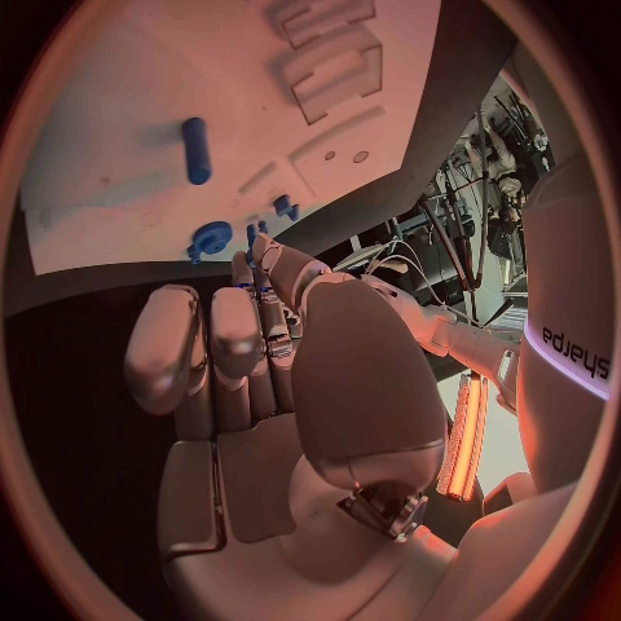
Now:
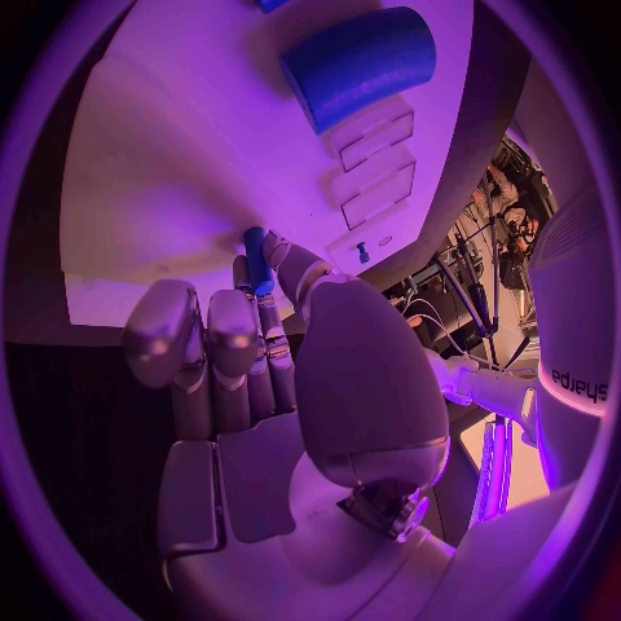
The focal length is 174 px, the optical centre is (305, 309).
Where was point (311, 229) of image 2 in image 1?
[267, 128]
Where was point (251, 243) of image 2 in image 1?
[192, 135]
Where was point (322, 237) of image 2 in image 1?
[283, 140]
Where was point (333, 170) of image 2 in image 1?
[284, 54]
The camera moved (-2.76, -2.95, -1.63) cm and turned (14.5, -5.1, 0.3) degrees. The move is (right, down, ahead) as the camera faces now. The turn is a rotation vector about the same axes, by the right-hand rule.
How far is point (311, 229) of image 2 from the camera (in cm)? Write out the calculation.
Same point in image 1: (267, 128)
Lens distortion: too large to triangulate
Estimated depth ≈ 16.6 cm
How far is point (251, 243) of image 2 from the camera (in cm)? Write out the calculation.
Same point in image 1: (192, 135)
Lens distortion: too large to triangulate
Estimated depth ≈ 11.9 cm
